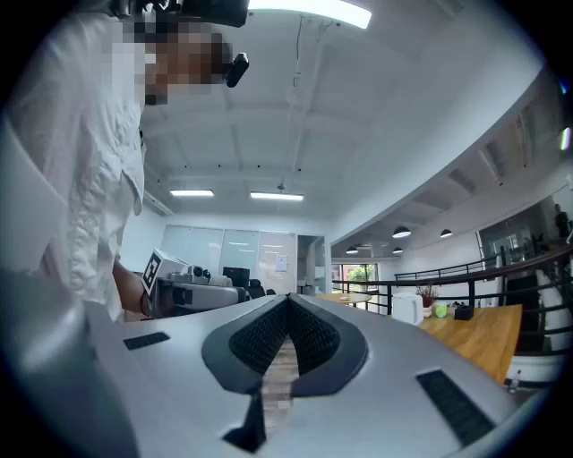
Input: Check: the surface at column 210, row 246 nearer than 200 cm to camera? Reply YES or NO.
Output: NO
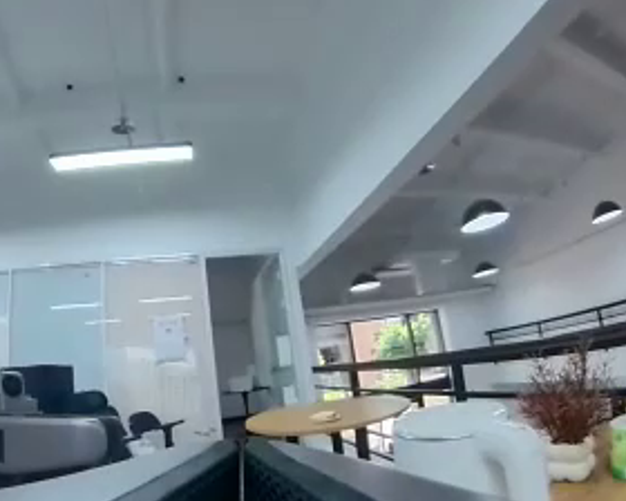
Input: Check: the surface at column 381, row 408 nearer than 400 cm to camera? Reply YES or NO.
Output: YES
